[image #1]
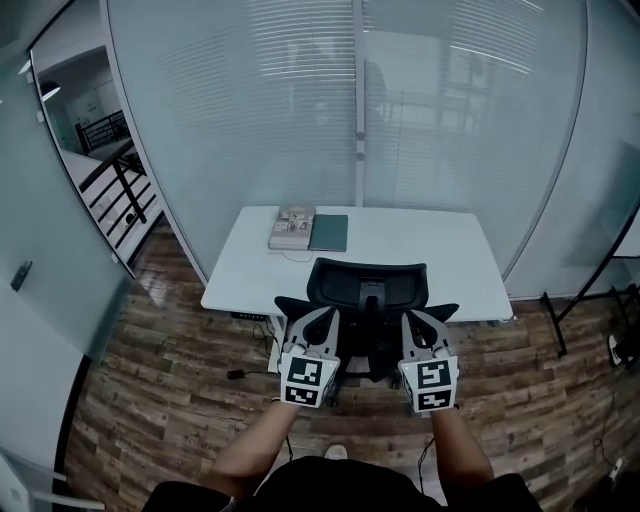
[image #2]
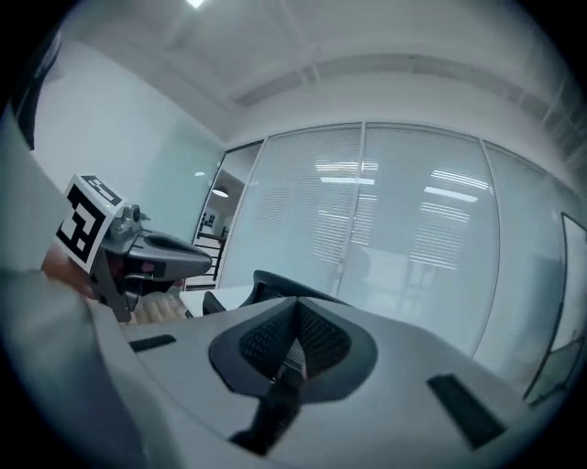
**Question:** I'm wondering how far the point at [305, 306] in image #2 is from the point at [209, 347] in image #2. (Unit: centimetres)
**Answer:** roughly 6.5cm

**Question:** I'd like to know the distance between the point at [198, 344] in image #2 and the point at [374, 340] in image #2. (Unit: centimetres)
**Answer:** roughly 8.0cm

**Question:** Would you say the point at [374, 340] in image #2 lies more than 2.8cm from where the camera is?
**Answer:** yes

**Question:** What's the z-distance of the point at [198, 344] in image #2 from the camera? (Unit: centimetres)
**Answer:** roughly 4.2cm

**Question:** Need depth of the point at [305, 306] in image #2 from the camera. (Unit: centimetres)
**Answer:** roughly 9.1cm

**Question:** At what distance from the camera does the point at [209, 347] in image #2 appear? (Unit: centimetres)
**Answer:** roughly 4.3cm

